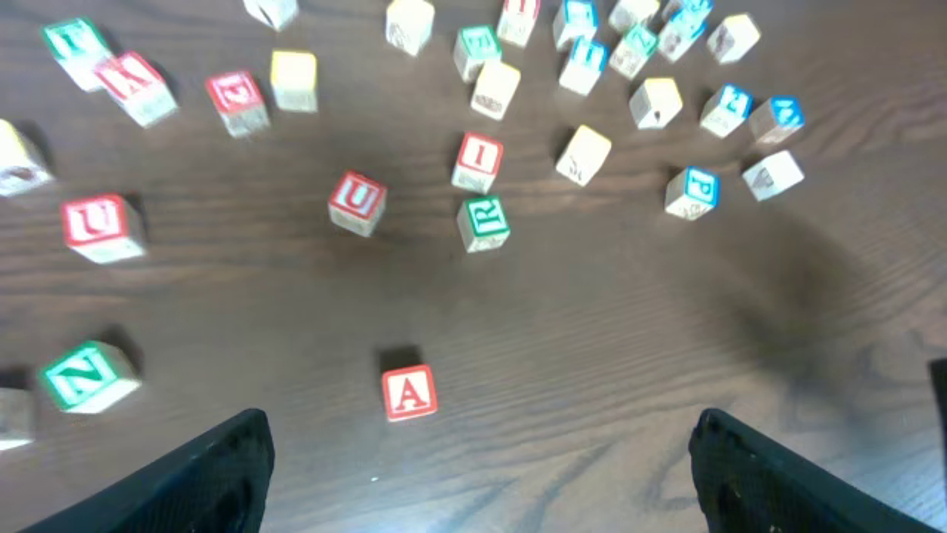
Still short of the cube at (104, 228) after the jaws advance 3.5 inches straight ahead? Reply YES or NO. YES
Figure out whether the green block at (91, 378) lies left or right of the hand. left
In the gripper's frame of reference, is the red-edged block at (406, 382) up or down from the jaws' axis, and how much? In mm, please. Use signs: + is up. -125
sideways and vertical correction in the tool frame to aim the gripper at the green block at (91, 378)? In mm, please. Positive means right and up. (-213, -99)
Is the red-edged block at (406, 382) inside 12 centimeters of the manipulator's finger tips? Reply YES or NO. NO
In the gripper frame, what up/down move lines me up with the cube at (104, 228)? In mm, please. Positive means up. -34
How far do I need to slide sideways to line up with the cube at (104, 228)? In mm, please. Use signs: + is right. -226
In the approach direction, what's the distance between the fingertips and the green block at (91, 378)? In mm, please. 138
